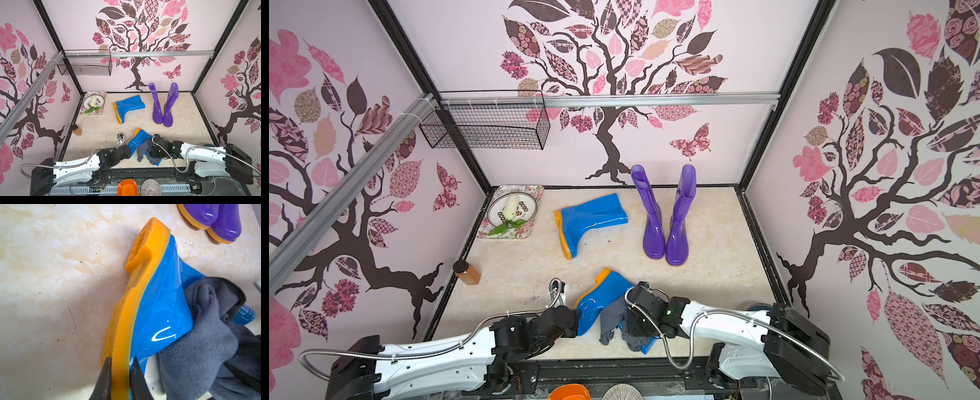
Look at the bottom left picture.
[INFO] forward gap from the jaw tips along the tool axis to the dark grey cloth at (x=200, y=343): 2.9 centimeters
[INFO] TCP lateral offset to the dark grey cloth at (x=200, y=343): right 9.1 centimeters
